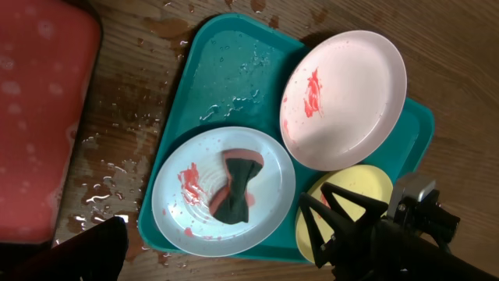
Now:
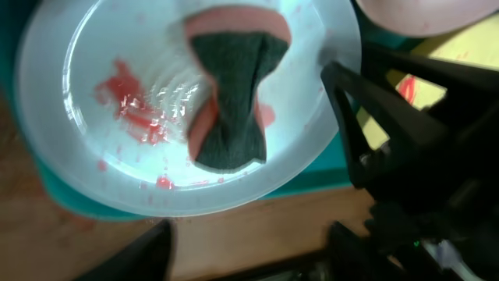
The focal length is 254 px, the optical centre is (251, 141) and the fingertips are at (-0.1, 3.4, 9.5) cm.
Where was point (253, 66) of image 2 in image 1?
[247, 172]
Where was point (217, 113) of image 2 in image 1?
[229, 191]
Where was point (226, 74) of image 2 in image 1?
[237, 174]
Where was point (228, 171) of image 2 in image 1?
[228, 225]
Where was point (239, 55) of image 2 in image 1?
[243, 167]
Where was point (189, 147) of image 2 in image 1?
[210, 210]
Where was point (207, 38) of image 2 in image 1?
[232, 159]
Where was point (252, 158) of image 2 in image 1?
[241, 220]
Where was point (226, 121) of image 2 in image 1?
[233, 194]
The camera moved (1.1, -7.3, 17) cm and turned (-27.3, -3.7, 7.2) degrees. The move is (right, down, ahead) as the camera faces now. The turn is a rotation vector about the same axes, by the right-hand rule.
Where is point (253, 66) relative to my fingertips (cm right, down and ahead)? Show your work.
In image 1: (247, 172)
Lens distortion: small
Without the rotation = (247, 172) rotated by (27.3, 3.7, -7.2) degrees = (260, 46)
Shift in y = 46 - 66 = -20 px
Pixels from centre = 46 - 141 = -95 px
Depth = (focal length * move down - pixels from centre * move ahead) / shift = (254 * (-7.3) - (-95) * 17) / (-20) = (-1854.2 - (-1615)) / (-20) = -239.2 / (-20) = 12.0 cm
Right of the camera = (x - centre x) * depth / focal length = (253 - 251) * 12.0 / 254 = 0.1 cm
Down from the camera = (y - centre y) * depth / focal length = (66 - 141) * 12.0 / 254 = -3.5 cm
From the fingertips = (right, down, depth) - fingertips = (0.1, -3.5, 12.0) - (-0.1, 3.4, 9.5) = (0.2, -6.9, 2.5) cm
Between the fingers? no
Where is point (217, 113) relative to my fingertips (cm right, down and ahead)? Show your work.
In image 1: (229, 191)
Lens distortion: small
Without the rotation = (229, 191) rotated by (27.3, 3.7, -7.2) degrees = (244, 69)
Shift in y = 69 - 113 = -44 px
Pixels from centre = 69 - 141 = -72 px
Depth = (focal length * move down - pixels from centre * move ahead) / shift = (254 * (-7.3) - (-72) * 17) / (-44) = (-1854.2 - (-1224)) / (-44) = -630.2 / (-44) = 14.3 cm
Right of the camera = (x - centre x) * depth / focal length = (217 - 251) * 14.3 / 254 = -1.9 cm
Down from the camera = (y - centre y) * depth / focal length = (113 - 141) * 14.3 / 254 = -1.6 cm
From the fingertips = (right, down, depth) - fingertips = (-1.9, -1.6, 14.3) - (-0.1, 3.4, 9.5) = (-1.8, -5.0, 4.8) cm
Between the fingers? no
